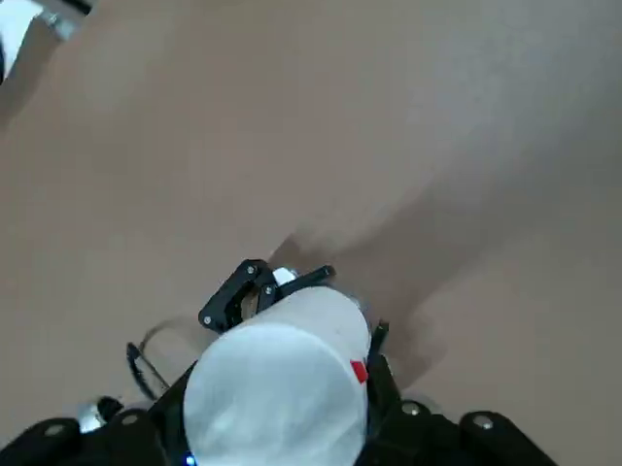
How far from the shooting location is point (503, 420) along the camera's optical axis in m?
0.097

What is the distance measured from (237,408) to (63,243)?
0.310m

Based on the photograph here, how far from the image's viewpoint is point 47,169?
34.3 centimetres

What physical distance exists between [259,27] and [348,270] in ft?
0.668

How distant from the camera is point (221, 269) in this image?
309 mm

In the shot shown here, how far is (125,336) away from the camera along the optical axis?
0.331 meters

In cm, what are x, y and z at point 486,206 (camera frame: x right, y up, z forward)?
(12.3, 2.0, 26.5)

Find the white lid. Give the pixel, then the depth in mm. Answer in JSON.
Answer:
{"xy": [277, 393], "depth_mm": 112}

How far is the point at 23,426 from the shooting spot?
359 mm

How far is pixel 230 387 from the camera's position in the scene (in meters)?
0.114

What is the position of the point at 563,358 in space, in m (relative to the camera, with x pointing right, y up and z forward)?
(0.173, -0.086, 0.258)

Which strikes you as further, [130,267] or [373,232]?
[130,267]

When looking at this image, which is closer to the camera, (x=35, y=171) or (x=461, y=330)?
(x=461, y=330)

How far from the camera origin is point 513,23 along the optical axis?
258mm

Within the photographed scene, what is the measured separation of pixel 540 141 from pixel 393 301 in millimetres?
152

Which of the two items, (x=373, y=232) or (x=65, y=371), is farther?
(x=65, y=371)

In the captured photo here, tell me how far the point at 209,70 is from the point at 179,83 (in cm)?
2.9

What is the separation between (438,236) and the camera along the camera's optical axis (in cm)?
27.3
